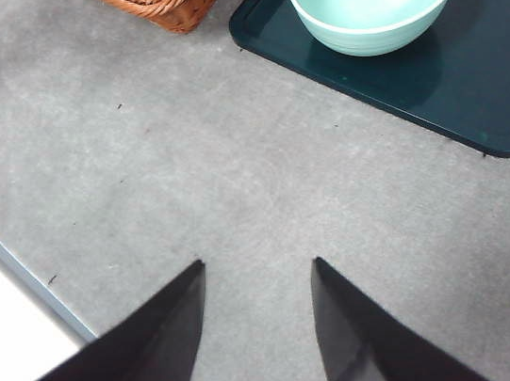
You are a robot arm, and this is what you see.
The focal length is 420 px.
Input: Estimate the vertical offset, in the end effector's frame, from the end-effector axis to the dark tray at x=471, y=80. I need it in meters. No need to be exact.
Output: Move the gripper 0.02 m up.
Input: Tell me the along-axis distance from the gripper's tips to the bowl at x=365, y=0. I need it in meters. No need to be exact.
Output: 0.28 m more.
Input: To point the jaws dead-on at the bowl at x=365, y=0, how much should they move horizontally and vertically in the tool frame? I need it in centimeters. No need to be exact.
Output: The gripper should go 9 cm to the right and 8 cm up.
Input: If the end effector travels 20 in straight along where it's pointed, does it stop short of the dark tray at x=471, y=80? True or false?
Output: False.
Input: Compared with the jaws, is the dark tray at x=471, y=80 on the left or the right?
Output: It's right for the dark tray at x=471, y=80.
